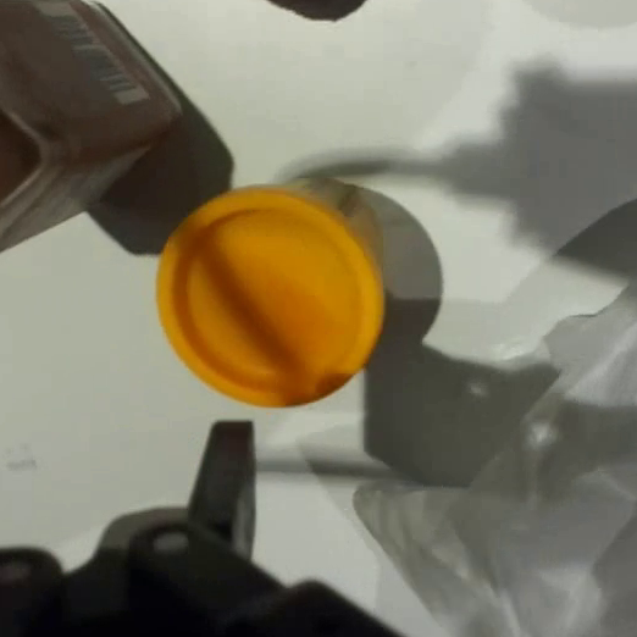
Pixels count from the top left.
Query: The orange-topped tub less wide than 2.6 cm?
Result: No
